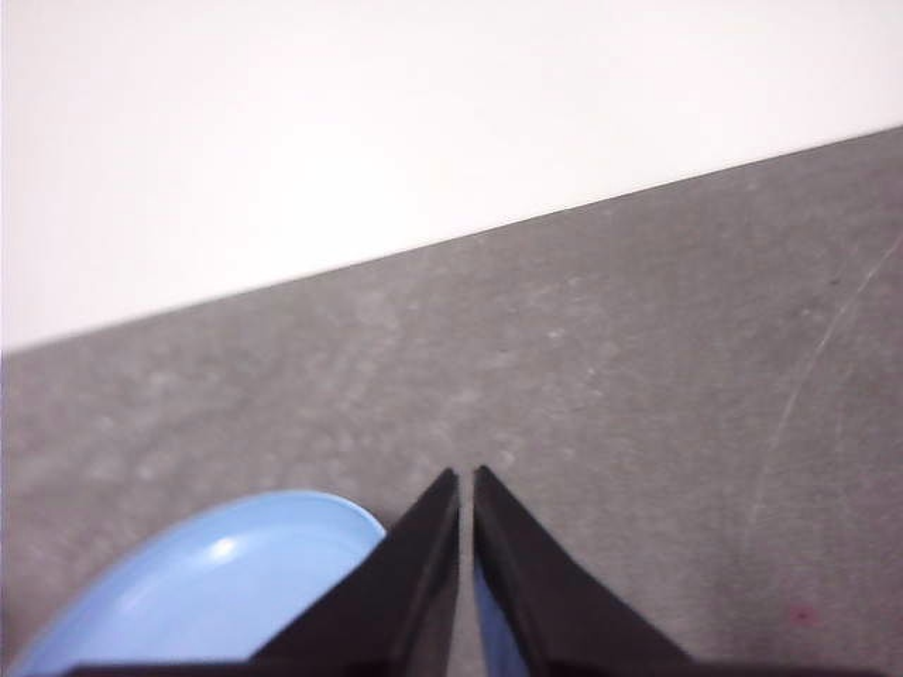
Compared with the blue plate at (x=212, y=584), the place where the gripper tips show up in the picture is higher.
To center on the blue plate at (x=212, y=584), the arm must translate left.
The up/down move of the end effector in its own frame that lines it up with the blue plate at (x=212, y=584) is 18.4 cm down.
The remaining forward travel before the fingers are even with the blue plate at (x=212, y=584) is 17.7 cm.
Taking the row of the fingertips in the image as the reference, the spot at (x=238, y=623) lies below it.
